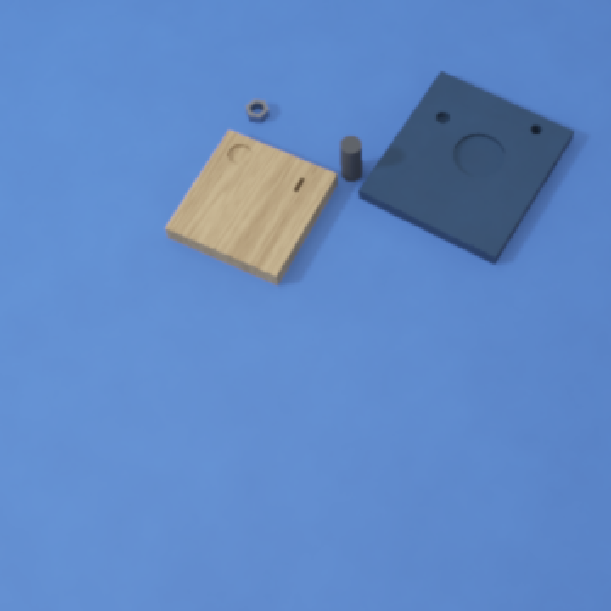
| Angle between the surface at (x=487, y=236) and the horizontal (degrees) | 0 |
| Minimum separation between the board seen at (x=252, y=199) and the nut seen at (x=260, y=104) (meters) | 0.026 |
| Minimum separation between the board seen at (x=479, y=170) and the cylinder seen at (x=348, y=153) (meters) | 0.010 |
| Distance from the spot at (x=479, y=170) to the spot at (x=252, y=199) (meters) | 0.205 |
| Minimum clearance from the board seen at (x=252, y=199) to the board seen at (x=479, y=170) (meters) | 0.023 |
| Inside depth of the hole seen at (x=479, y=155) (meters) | 0.005 |
